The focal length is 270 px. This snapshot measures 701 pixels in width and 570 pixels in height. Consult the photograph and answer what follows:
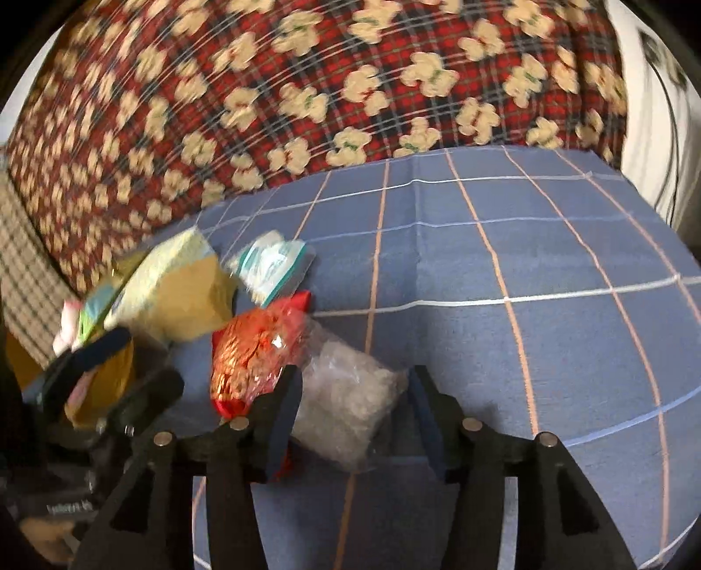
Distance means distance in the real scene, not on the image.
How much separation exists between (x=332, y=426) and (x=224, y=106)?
442 mm

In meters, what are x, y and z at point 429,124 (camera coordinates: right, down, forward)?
(0.108, -0.255, 0.315)

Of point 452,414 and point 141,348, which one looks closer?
point 452,414

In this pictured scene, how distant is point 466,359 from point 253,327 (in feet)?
0.390

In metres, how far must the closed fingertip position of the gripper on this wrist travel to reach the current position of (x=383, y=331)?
0.040

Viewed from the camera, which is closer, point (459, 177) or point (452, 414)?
point (452, 414)

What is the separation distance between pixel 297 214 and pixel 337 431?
26.3 cm

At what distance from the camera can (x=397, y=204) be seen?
25.9cm

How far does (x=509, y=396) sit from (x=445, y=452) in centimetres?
6.8

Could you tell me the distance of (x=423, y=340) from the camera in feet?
0.487

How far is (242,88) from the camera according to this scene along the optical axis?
27.7 cm

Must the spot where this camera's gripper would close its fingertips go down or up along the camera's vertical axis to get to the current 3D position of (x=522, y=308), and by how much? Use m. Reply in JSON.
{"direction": "up", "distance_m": 0.033}

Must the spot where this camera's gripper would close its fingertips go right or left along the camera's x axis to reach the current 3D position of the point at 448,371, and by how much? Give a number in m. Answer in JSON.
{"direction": "right", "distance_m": 0.048}

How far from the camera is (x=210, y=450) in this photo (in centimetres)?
6.5

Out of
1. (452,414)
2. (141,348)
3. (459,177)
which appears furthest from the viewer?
(459,177)

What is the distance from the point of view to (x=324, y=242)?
0.245 m

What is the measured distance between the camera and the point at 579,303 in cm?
12.7

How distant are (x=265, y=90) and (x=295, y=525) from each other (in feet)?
1.526

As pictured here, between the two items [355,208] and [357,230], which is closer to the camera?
[357,230]

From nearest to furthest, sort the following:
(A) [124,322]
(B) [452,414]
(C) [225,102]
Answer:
(B) [452,414] < (A) [124,322] < (C) [225,102]

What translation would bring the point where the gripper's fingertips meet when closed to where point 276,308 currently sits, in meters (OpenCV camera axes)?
(-0.048, -0.033, 0.030)

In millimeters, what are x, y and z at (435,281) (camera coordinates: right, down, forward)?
(55, -14, 175)

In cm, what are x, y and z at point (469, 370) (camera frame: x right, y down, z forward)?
(6.0, 3.5, 12.8)

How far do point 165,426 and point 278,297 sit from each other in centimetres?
13.5

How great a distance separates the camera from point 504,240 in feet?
0.601

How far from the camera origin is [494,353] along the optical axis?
12.9 centimetres

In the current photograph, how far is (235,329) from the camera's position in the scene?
0.486 feet
